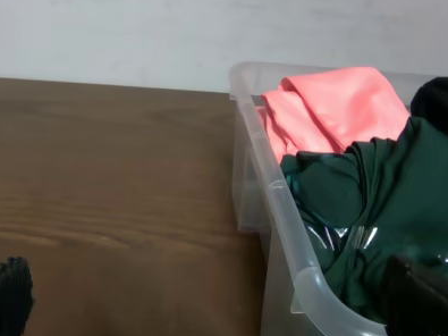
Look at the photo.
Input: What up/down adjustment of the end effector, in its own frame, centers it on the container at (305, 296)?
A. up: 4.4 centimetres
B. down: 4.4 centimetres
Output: B. down: 4.4 centimetres
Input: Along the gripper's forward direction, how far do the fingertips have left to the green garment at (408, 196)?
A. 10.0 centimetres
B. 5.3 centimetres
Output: A. 10.0 centimetres
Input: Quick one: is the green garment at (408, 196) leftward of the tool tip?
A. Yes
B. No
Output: B. No
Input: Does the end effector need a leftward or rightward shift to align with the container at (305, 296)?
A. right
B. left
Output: A. right
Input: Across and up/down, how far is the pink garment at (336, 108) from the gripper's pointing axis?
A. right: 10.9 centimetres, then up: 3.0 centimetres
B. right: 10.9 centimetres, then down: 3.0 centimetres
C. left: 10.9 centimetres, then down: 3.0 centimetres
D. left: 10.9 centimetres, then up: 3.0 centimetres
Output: B. right: 10.9 centimetres, then down: 3.0 centimetres
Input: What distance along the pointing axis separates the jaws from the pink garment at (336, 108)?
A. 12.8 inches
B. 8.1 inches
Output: B. 8.1 inches
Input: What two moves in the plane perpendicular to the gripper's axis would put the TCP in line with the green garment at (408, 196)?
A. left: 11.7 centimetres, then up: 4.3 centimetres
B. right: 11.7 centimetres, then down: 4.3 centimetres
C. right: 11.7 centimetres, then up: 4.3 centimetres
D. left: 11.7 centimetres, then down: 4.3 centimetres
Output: B. right: 11.7 centimetres, then down: 4.3 centimetres
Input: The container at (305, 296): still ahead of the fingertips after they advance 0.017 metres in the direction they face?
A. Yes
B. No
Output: A. Yes
